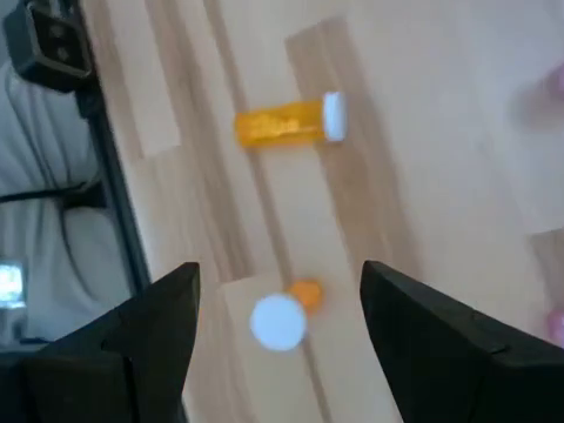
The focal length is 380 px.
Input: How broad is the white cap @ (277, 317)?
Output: Around 2.8 cm.
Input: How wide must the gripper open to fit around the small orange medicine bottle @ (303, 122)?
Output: Around 2.3 cm.
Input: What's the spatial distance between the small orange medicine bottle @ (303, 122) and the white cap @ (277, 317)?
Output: Around 11.0 cm.
